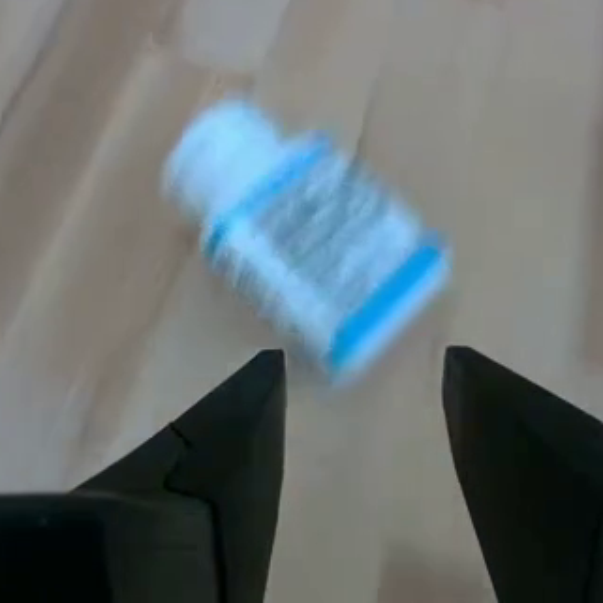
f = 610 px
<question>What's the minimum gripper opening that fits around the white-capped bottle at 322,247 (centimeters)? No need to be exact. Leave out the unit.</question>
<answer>5</answer>
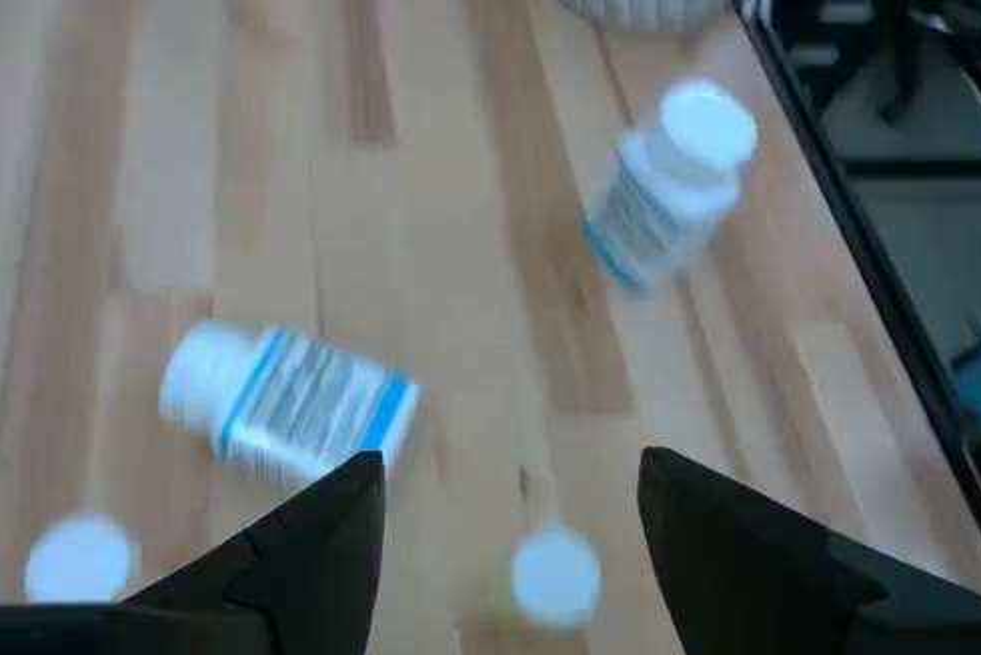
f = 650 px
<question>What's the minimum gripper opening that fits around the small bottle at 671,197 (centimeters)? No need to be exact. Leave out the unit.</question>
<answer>5</answer>
